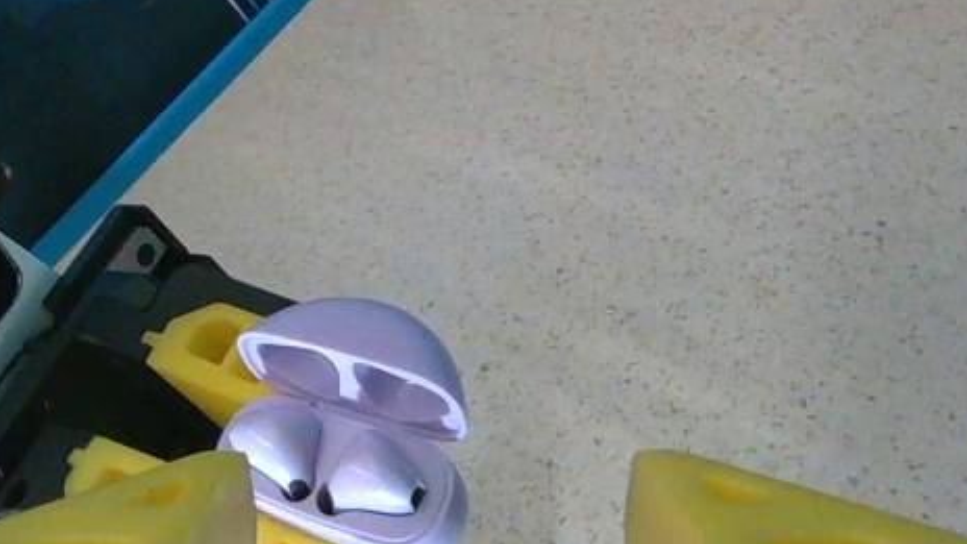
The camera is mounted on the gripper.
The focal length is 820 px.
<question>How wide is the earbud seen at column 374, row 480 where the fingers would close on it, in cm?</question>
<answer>1.5 centimetres</answer>
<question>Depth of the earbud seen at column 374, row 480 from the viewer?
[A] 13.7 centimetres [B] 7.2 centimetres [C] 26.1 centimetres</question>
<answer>A</answer>
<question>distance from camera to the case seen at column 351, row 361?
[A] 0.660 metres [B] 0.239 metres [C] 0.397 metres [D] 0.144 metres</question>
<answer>D</answer>
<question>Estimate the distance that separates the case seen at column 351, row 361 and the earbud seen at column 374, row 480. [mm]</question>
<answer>20 millimetres</answer>
